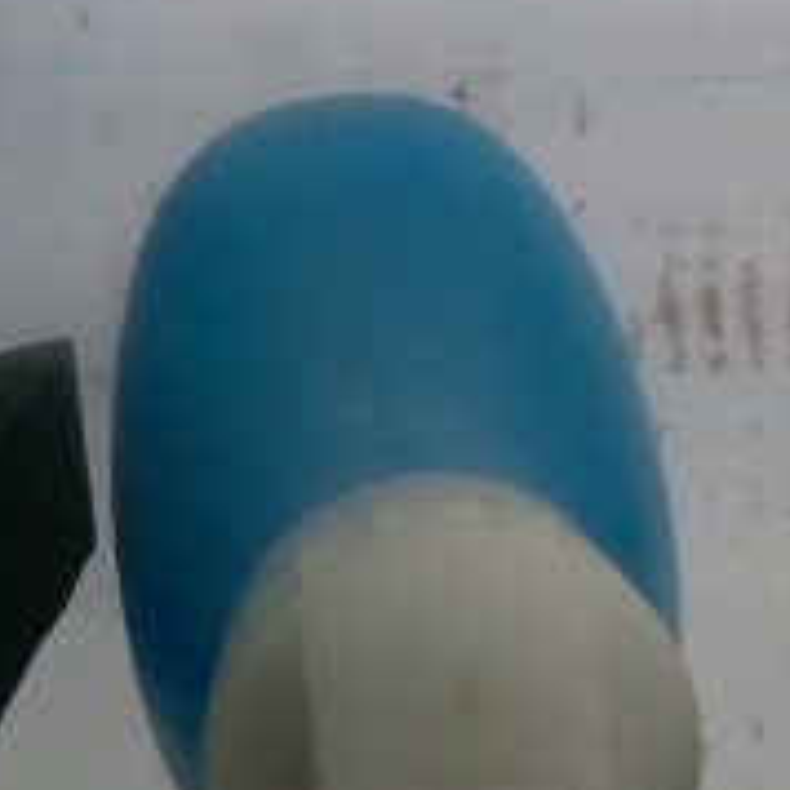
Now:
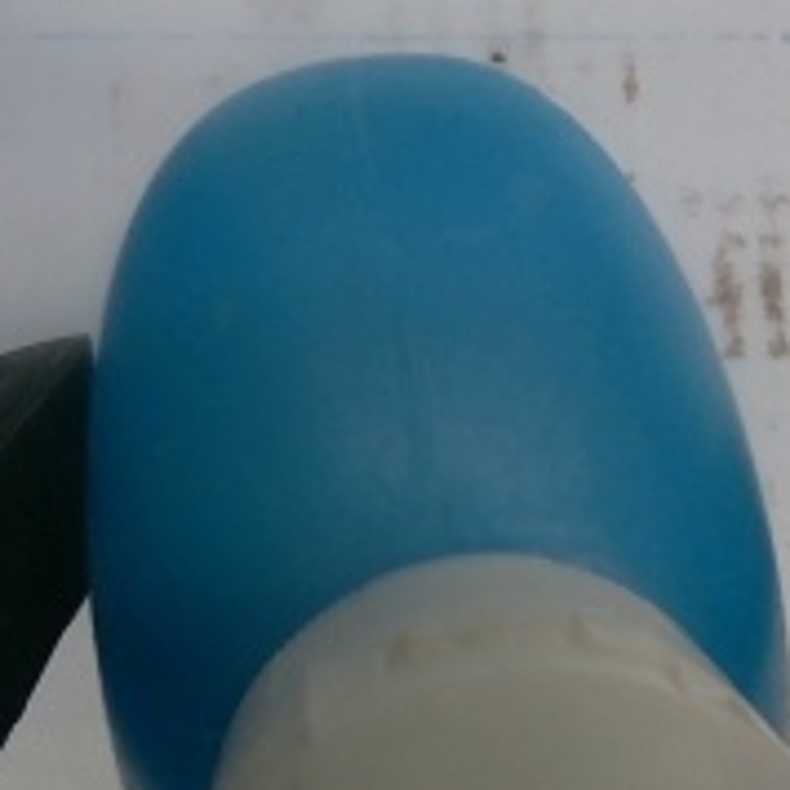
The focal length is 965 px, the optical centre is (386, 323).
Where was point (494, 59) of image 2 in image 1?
[458, 95]
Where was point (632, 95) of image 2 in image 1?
[583, 129]
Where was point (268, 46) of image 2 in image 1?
[250, 80]
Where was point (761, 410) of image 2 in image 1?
[702, 419]
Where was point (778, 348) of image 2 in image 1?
[718, 362]
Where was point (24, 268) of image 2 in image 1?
[19, 282]
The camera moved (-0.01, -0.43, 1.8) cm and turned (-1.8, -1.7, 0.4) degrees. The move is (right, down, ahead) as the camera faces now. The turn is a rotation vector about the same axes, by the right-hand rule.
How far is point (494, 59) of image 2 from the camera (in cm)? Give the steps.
Match in image 1: (458, 95)
Lens distortion: small
Corrected for the turn = (458, 95) rotated by (1.8, 1.7, -0.4) degrees = (486, 61)
Disparity in x = 486 - 494 = -8 px, too small to triangulate
Estimated depth ≈ 22.3 cm
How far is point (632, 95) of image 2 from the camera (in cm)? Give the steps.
Match in image 1: (583, 129)
Lens distortion: small
Corrected for the turn = (583, 129) rotated by (1.8, 1.7, -0.4) degrees = (613, 94)
Disparity in x = 613 - 632 = -19 px
Pixels from centre = 613 - 386 = 227 px
Depth = (focal length × move right - pixels from centre × move ahead) / disparity = (965 × (-0.01) - 227 × 1.8) / (-19) = (-9.65 - 408.6) / (-19) = -418.25 / (-19) = 22.0 cm
